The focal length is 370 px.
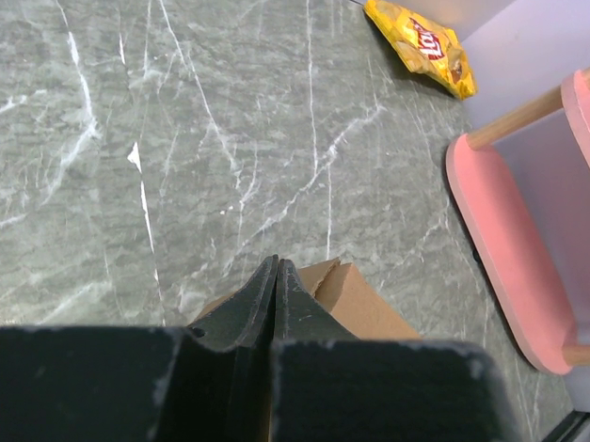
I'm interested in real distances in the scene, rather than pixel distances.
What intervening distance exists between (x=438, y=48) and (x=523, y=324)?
44.6 cm

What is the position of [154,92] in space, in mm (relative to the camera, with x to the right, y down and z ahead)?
(-134, -122, 349)

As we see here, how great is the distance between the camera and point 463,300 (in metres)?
0.508

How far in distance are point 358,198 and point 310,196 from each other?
7.4 centimetres

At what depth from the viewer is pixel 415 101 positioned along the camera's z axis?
1.971 ft

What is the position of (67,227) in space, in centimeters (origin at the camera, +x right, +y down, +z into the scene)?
(-17.2, 0.5, 27.5)

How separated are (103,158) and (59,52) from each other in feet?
0.333

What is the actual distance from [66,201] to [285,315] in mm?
262

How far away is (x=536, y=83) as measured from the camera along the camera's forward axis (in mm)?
632

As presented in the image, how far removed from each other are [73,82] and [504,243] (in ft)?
1.928

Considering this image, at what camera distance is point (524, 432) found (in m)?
0.495

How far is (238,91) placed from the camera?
0.405 m

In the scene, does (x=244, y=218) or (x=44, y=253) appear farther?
(x=244, y=218)

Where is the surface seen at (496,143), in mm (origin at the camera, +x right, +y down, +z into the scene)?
(371, -143, 676)

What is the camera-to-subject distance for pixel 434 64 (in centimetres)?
58.5

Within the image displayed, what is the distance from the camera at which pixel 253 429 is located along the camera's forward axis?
75mm

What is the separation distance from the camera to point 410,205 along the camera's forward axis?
0.509 m

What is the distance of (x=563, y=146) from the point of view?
0.595m

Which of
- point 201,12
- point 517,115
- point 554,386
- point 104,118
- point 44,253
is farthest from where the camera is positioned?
point 554,386

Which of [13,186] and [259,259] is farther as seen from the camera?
[259,259]

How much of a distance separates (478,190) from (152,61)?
0.483 m

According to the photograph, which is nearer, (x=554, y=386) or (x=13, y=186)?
(x=13, y=186)

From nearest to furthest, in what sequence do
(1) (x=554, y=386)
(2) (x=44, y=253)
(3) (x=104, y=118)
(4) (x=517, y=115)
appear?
(2) (x=44, y=253) < (3) (x=104, y=118) < (4) (x=517, y=115) < (1) (x=554, y=386)
